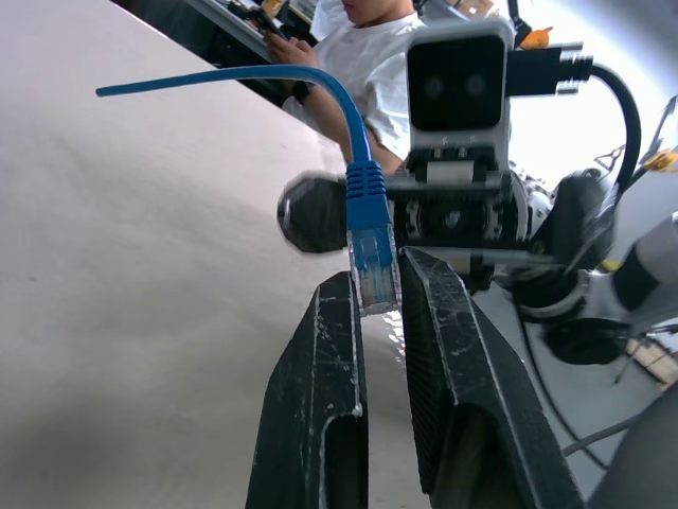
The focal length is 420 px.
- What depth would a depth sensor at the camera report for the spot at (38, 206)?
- 8.2 inches
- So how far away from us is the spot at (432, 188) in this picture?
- 6.6 inches
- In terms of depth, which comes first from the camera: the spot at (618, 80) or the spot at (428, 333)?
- the spot at (428, 333)
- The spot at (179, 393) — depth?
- 6.8 inches
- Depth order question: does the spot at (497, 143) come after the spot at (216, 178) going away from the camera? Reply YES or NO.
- NO
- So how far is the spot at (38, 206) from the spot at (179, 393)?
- 4.9 inches
